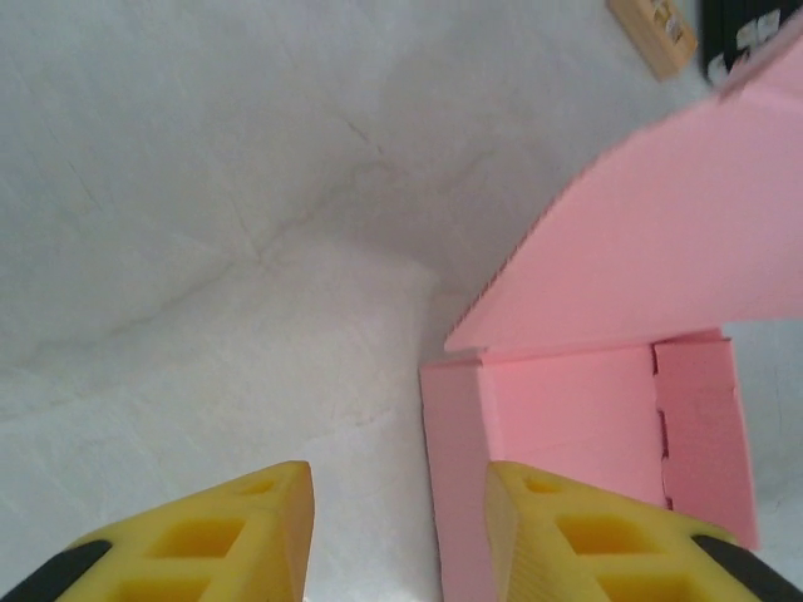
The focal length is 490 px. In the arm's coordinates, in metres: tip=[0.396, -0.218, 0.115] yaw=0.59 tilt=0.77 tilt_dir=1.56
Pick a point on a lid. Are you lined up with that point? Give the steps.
Lid: at (665, 238)
Spot straight below the gripper: (269, 440)
Offset right in the image ≈ 0.081 m
Offset up in the image ≈ 0.059 m
Image right, in the arm's axes = (cos(yaw), sin(yaw)) = (cos(0.59), sin(0.59)) = (0.831, 0.556)
Image up, in the arm's axes = (-sin(yaw), cos(yaw)) = (-0.556, 0.831)
Move = offset right × image right + offset up × image up = 0.081 × (0.831, 0.556) + 0.059 × (-0.556, 0.831) = (0.035, 0.094) m
New position = tip + move = (0.396, -0.218) + (0.035, 0.094) = (0.431, -0.124) m
Distance to move = √(0.035² + 0.094²) = 0.100 m
Lined up (within 0.02 m)? 0.100 ≥ 0.02, so no
